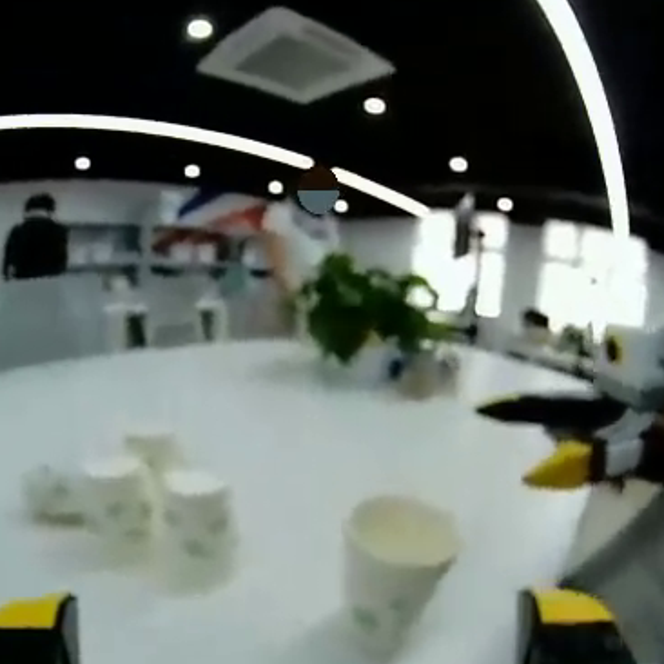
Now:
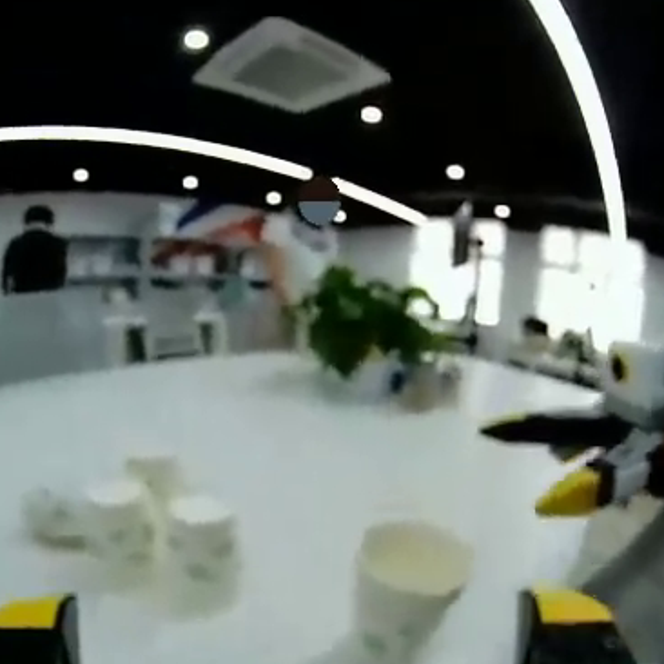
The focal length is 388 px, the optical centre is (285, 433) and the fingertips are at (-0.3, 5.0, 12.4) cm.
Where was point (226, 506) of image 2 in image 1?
[221, 479]
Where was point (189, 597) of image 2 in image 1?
[186, 574]
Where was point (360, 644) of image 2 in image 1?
[351, 619]
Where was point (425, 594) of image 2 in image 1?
[415, 565]
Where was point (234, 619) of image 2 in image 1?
[230, 595]
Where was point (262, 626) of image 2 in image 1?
[256, 601]
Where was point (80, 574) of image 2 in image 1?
[78, 550]
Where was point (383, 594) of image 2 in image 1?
[374, 568]
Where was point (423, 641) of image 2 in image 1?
[415, 618]
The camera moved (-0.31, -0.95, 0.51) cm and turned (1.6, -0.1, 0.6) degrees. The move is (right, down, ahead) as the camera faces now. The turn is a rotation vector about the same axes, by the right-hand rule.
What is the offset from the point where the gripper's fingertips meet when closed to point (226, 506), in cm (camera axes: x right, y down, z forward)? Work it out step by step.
Same point in image 1: (221, 479)
Lens distortion: too large to triangulate
Estimated depth: about 27.7 cm
Right of the camera = (x - centre x) * depth / focal length = (226 - 285) * 27.7 / 388 = -4.2 cm
Down from the camera = (y - centre y) * depth / focal length = (506 - 433) * 27.7 / 388 = 5.2 cm
Offset = (right, down, depth) - fingertips = (-4.2, 5.2, 27.7) - (-0.3, 5.0, 12.4) = (-3.9, 0.2, 15.3) cm
Is that point where the fingertips would close? no
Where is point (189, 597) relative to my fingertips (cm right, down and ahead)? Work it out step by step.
Same point in image 1: (186, 574)
Lens distortion: too large to triangulate
Estimated depth: about 28.9 cm
Right of the camera: about -7.8 cm
Down from the camera: about 13.4 cm
Offset = (right, down, depth) - fingertips = (-7.8, 13.4, 28.9) - (-0.3, 5.0, 12.4) = (-7.5, 8.4, 16.5) cm
Is that point where the fingertips would close? no
